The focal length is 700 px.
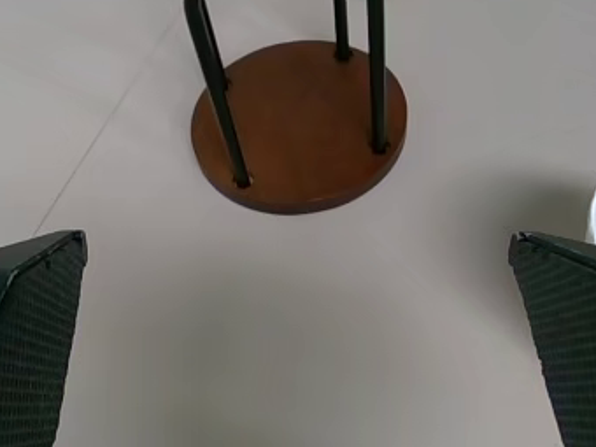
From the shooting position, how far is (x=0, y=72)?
1.272ft

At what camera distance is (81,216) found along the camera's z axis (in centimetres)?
32.8

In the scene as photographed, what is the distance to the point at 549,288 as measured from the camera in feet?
0.322

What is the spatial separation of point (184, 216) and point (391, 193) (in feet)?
0.313

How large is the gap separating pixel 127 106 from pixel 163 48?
44 millimetres

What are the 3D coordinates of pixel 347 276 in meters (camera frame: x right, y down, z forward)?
(0.020, 0.022, 0.297)

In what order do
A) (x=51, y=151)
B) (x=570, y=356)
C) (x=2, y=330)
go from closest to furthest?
1. (x=2, y=330)
2. (x=570, y=356)
3. (x=51, y=151)

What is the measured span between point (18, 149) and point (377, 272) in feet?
0.658

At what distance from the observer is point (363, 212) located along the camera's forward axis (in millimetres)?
314

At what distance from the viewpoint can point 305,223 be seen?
12.33 inches

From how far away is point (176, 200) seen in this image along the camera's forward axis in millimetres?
327

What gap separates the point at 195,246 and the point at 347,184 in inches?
2.91

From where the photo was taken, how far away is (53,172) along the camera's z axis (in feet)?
1.128

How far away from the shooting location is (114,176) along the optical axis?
339 mm

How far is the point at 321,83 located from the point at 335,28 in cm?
3.0

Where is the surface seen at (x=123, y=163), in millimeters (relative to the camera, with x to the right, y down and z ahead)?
(-88, -30, 342)

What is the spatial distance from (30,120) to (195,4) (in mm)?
168

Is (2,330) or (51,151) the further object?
(51,151)

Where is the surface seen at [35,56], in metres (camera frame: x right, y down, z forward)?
(-0.155, -0.099, 0.391)

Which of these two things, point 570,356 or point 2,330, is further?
point 570,356

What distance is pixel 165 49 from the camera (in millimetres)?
381

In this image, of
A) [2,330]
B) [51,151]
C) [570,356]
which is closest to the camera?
[2,330]
